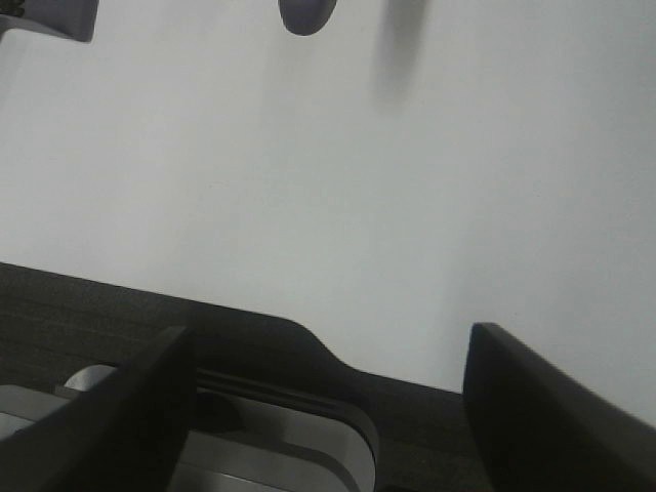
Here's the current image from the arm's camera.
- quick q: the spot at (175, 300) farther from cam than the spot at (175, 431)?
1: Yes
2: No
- 1
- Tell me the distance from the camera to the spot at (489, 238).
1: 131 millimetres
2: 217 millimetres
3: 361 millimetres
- 3
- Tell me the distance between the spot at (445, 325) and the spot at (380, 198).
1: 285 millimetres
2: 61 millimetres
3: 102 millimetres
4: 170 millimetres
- 3
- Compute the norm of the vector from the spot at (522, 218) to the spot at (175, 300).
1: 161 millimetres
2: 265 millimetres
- 2
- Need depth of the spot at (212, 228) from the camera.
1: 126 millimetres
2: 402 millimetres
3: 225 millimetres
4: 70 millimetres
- 2
